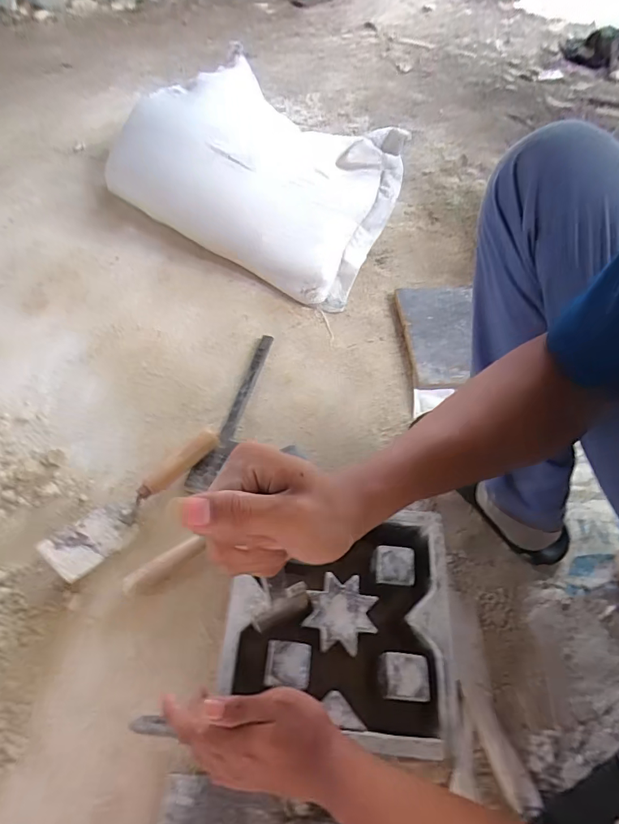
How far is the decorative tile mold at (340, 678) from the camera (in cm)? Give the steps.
Endpoints: (408, 512), (406, 761)
True size ≈ 26.3 cm
Apparent size = √((408 − 406)² + (761 − 512)²) = 249 px
Focal length ≈ 430 px
Depth = focal length × true size ÷ apparent size = 430 × 26.3 ÷ 249 = 45.4 cm
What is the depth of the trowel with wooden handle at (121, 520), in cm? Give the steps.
Endpoints: (44, 560), (218, 442)
True size ≈ 29.9 cm
Apparent size = √((218 − 44)² + (560 − 442)²) = 210 px
Depth = focal length × true size ÷ apparent size = 430 × 29.9 ÷ 210 = 61.2 cm
